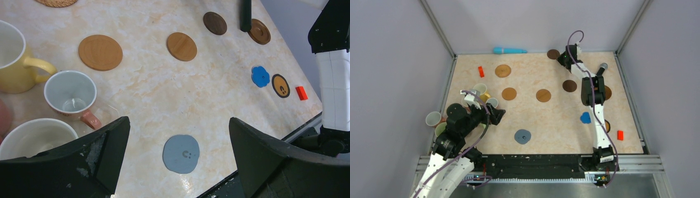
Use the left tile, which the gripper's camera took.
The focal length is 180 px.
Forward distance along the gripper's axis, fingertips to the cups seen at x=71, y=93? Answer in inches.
About 5.3 in
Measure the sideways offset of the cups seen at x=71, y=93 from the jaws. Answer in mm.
Left by 194 mm
